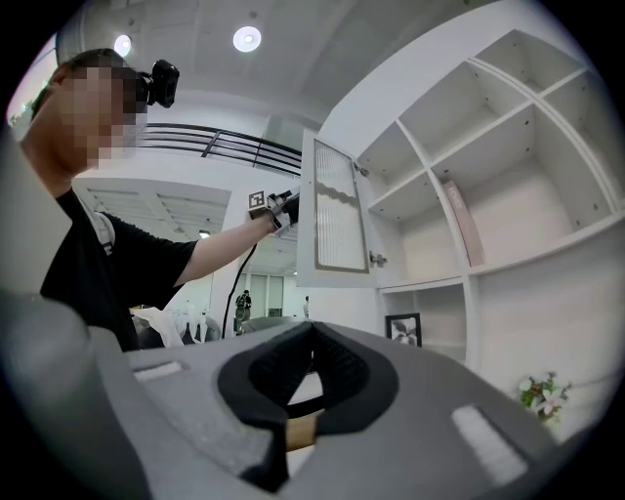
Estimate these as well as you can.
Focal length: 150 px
The door @ <337, 220> — depth? Tell me briefly.

Around 49.0 cm.

Please verify whether the lens is less than 140 cm from pixel <361, 307>. Return a boolean.

True

I want to know how far pixel <271, 137> is from the camera. Tell me briefly.

Its depth is about 301.6 cm.

What distance separates pixel <282, 210> from the camera? Tell me briefly.

Approximately 44.6 cm.

What distance is pixel <204, 138> from the camera at? Tell me briefly.

About 172.2 cm from the camera.

